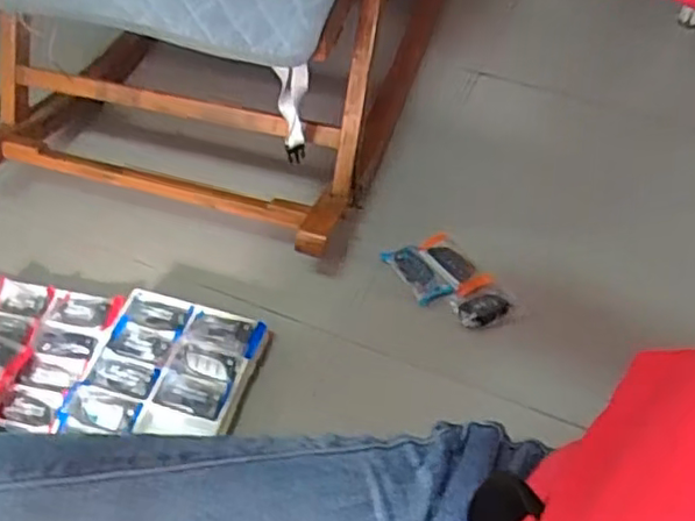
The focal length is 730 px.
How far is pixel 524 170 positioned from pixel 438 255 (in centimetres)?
19.7

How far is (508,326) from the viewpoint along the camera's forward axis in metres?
0.897

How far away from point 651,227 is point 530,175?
17.6 centimetres

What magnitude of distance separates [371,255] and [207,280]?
0.721 feet

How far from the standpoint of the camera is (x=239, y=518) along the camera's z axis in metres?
0.346

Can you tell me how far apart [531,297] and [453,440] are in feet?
1.776

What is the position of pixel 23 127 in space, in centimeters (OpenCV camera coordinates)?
(-45.4, -18.7, 101.0)

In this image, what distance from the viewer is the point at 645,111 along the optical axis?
0.999 metres

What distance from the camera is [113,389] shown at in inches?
31.07

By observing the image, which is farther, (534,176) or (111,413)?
(534,176)

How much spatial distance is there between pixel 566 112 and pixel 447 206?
8.30 inches

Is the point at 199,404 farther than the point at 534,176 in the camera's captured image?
No

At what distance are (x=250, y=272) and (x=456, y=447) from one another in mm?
565

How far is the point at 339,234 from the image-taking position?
88.8cm

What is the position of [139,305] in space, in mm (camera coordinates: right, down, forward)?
(-245, 53, 850)

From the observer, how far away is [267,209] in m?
0.885

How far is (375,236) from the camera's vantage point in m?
0.991

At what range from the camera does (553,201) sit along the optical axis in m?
1.012

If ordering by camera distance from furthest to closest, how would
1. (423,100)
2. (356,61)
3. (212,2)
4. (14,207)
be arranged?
(423,100) → (14,207) → (356,61) → (212,2)

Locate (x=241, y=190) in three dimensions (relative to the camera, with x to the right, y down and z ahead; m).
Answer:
(-0.150, -0.100, 1.029)

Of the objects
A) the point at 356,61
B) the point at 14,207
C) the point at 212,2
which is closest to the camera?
the point at 212,2

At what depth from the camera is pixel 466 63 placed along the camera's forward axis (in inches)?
44.15

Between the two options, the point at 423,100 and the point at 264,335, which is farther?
the point at 423,100
